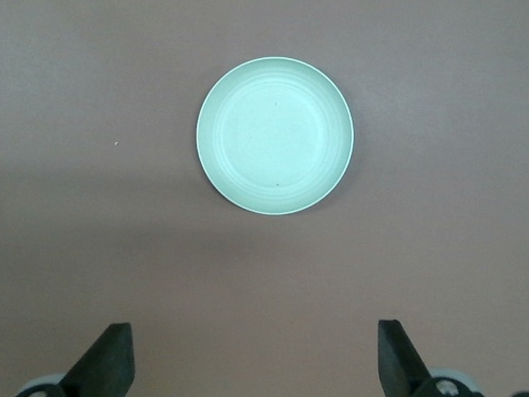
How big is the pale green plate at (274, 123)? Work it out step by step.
Physical size ≈ 22.5 cm
Opposite edges: (275, 57), (275, 213)
Apparent size = 213 - 57 = 156 px
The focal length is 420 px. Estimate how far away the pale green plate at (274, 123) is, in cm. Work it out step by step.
Depth = focal length * physical size / apparent size = 420 * 22.5 / 156 = 60.6 cm
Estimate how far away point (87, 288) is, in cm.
65.0
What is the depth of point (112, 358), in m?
0.132
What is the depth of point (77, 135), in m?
0.625
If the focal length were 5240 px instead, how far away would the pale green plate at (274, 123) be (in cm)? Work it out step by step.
Depth = focal length * physical size / apparent size = 5240 * 22.5 / 156 = 755.8 cm
